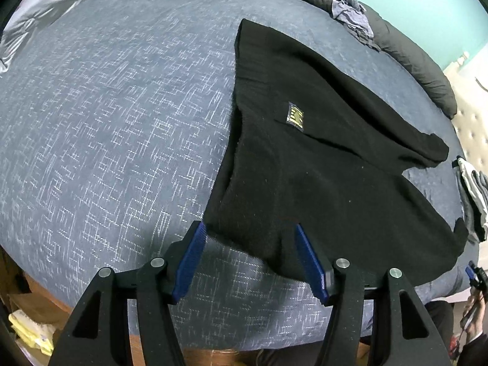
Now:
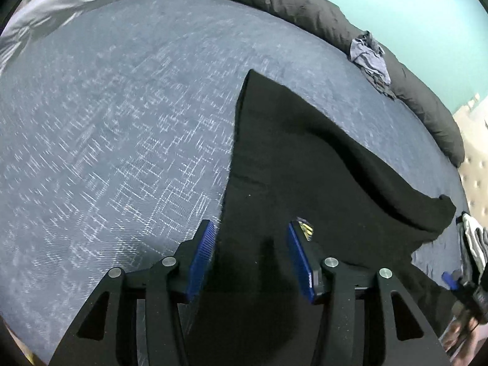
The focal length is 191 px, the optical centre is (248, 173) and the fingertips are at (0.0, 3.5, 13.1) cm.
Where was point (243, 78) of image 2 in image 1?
[237, 28]
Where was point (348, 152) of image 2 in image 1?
[331, 76]
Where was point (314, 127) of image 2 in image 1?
[299, 52]
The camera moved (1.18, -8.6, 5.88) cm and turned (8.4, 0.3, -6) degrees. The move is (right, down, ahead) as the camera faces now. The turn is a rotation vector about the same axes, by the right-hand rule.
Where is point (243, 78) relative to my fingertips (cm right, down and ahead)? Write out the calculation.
Match in image 1: (237, 28)
Lens distortion: too large to triangulate
Depth by eye ~ 26.7 cm
Right of the camera ~ -0.7 cm
Down from the camera ~ -14.5 cm
Offset = (right, down, depth) - fingertips = (-0.7, -14.5, 26.7) - (0.0, 3.5, 13.1) = (-0.7, -18.0, 13.6) cm
Is that point where the fingertips would close? no
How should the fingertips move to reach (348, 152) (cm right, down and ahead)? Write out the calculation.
Match in image 1: (331, 76)
Lens distortion: too large to triangulate
Depth by eye ~ 21.6 cm
Right of the camera ~ 12.5 cm
Down from the camera ~ -2.6 cm
Offset = (right, down, depth) - fingertips = (12.5, -2.6, 21.6) - (0.0, 3.5, 13.1) = (12.5, -6.1, 8.5) cm
Is that point where the fingertips would close? no
